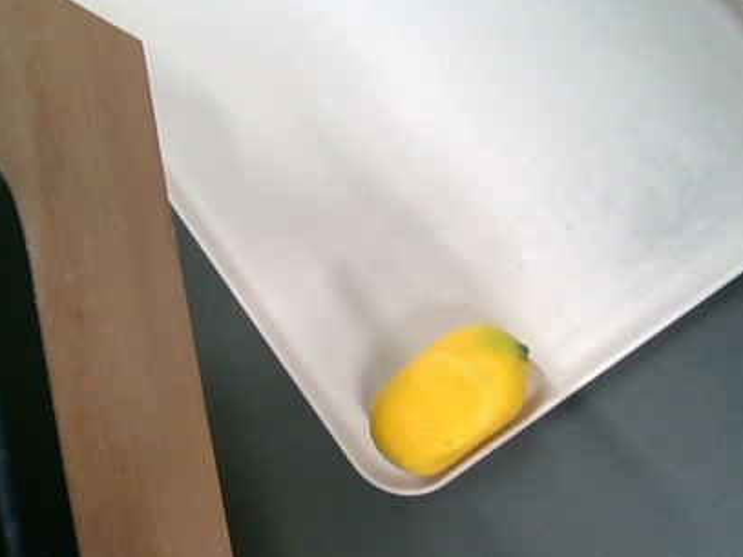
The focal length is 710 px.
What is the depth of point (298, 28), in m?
0.369
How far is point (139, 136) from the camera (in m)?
0.217
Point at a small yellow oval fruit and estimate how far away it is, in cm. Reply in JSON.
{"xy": [462, 388], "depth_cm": 30.3}
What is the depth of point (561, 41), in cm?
32.2
